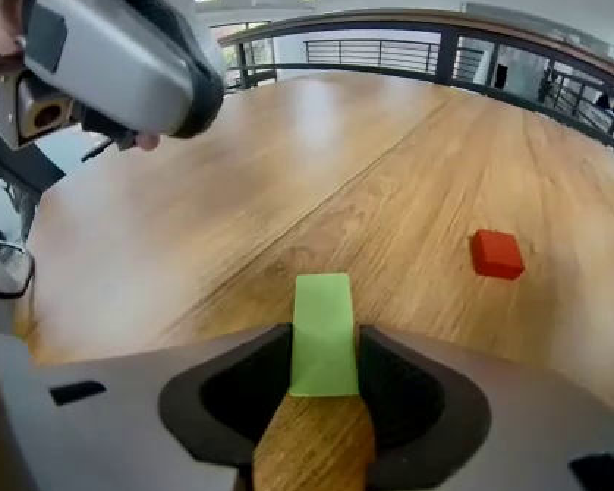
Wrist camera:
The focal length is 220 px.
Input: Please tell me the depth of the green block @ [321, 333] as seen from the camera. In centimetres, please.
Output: 11 cm
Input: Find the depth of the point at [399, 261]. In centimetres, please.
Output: 14 cm
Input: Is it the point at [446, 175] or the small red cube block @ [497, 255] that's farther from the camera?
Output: the point at [446, 175]
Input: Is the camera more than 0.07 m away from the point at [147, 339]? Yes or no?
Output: yes
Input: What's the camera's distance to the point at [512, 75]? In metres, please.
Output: 3.14 m
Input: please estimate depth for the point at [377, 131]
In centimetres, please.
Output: 29 cm
